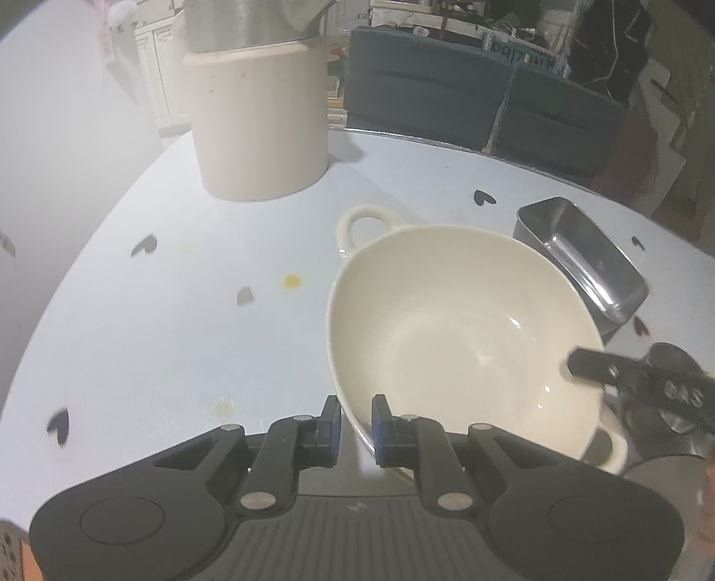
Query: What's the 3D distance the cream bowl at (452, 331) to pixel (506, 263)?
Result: 63 mm
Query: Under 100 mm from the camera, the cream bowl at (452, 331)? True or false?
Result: false
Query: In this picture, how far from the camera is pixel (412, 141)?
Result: 396 mm
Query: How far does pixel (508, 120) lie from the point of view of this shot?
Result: 654 mm
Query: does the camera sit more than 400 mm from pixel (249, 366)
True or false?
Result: false
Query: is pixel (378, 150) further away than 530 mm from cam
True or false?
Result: false
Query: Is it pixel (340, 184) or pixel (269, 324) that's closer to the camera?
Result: pixel (269, 324)
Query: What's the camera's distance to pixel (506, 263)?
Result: 218 mm
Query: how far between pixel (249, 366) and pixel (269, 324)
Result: 35 mm
